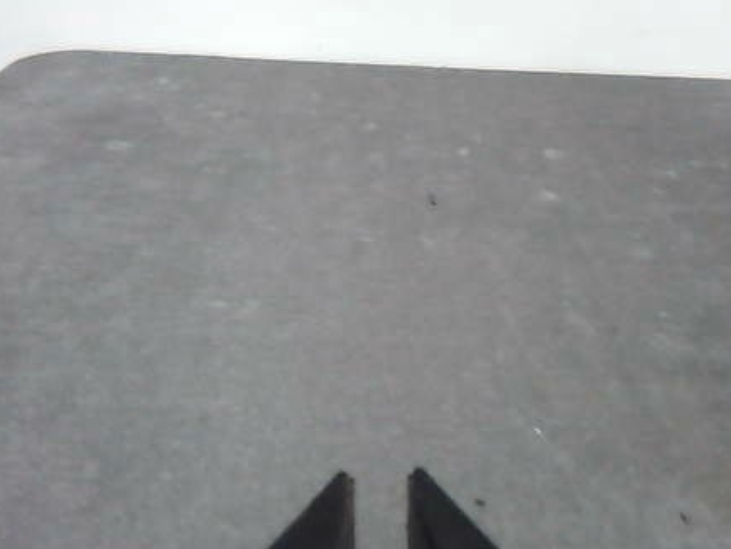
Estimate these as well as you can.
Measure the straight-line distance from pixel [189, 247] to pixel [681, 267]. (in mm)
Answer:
266
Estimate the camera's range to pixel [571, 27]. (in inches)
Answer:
27.4
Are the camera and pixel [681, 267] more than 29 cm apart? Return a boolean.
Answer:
True
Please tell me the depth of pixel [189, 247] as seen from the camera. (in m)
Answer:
0.411
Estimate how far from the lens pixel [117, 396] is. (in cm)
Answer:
30.8
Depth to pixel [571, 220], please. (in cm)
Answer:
46.1
